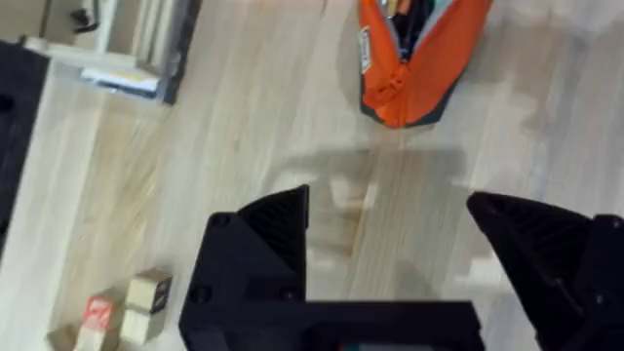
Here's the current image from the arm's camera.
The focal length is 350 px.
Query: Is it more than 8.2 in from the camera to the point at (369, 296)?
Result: Yes.
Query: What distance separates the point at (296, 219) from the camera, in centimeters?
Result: 16.8 cm.
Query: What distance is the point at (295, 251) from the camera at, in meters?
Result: 0.147 m.
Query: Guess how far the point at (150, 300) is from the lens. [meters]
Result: 0.357 m.
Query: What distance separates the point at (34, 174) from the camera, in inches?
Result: 16.7 in.
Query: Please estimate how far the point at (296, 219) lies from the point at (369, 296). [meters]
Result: 0.212 m.
